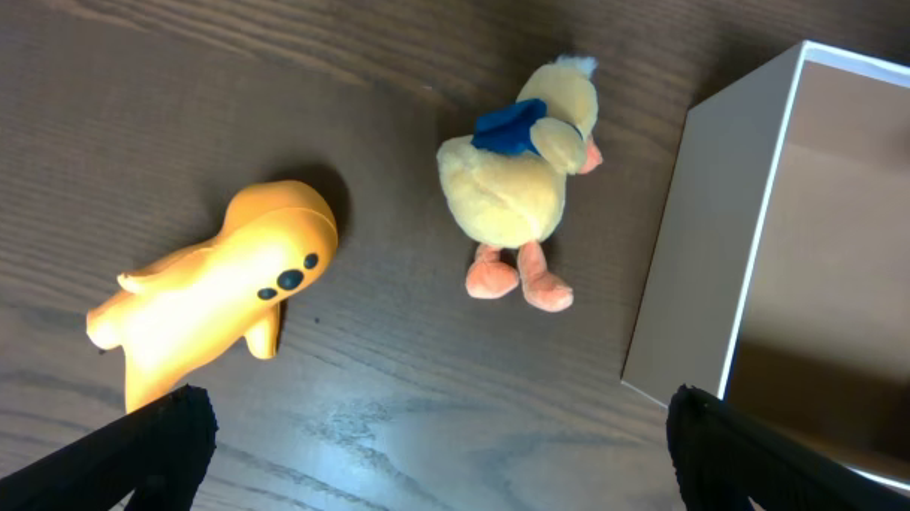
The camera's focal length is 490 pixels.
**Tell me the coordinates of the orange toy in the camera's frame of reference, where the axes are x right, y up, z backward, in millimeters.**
(-122, -30, -245)

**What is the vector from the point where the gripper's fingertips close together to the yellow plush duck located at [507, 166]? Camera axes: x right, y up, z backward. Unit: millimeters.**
(39, 74, -160)

